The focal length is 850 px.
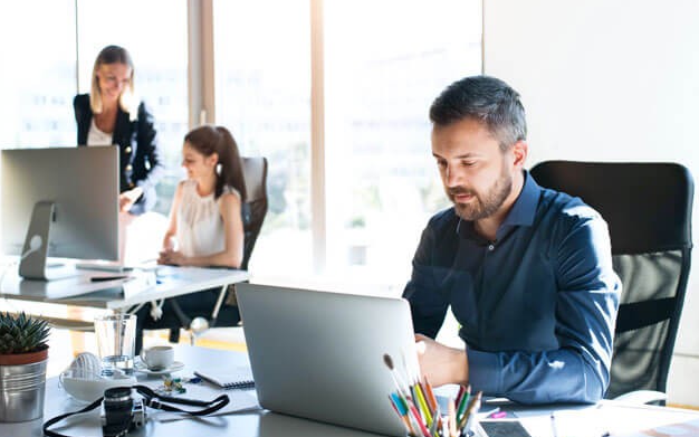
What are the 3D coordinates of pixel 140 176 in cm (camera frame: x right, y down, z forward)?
(-109, -22, 440)

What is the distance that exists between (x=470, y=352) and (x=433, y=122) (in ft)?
1.75

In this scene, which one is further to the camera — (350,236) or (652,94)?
(350,236)

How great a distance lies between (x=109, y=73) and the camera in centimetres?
424

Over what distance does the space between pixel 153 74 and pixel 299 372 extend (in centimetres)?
465

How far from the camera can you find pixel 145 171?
440 centimetres

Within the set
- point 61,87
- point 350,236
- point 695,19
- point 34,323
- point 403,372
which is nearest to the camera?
point 403,372

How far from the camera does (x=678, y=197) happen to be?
2.05m

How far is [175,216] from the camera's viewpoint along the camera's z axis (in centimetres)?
416

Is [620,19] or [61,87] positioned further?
[61,87]

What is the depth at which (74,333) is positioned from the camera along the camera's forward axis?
4.71 m

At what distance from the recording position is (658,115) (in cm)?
389

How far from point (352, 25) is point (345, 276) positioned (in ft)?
4.79

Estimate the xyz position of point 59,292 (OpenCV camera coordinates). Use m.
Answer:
(-1.02, 0.26, 2.97)

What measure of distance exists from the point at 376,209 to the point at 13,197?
2.21m

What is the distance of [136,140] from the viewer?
4383mm

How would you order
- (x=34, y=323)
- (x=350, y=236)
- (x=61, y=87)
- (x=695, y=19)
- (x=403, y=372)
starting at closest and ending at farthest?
(x=403, y=372), (x=34, y=323), (x=695, y=19), (x=350, y=236), (x=61, y=87)

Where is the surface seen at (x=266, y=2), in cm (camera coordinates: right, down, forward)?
(-51, -131, 521)

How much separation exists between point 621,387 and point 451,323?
2.45 metres

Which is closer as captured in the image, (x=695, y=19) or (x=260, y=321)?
(x=260, y=321)

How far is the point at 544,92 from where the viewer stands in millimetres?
4135

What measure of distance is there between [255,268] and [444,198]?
4.67ft

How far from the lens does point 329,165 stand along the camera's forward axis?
16.5 feet
